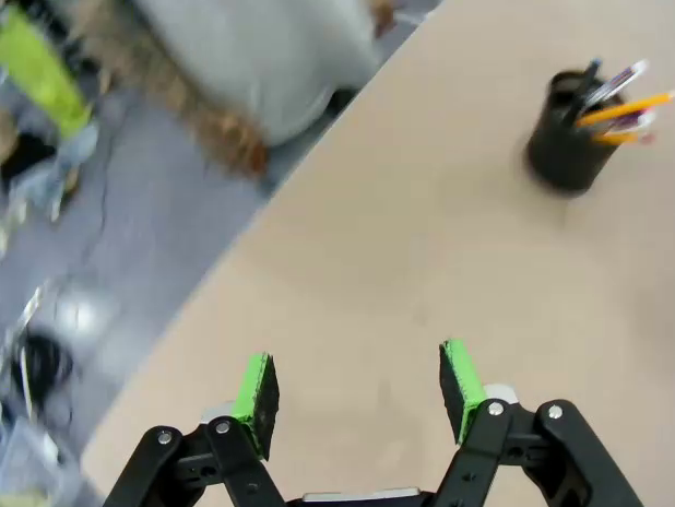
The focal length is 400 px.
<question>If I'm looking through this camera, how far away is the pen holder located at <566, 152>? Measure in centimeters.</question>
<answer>29.2 centimeters</answer>
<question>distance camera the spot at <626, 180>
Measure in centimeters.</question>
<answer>33.4 centimeters</answer>
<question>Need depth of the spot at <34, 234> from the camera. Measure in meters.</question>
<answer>1.615 meters</answer>
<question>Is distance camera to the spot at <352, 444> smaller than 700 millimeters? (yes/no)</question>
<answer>Yes</answer>
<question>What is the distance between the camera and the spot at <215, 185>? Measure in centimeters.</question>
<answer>147.5 centimeters</answer>
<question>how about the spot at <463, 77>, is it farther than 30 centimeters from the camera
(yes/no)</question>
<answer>Yes</answer>
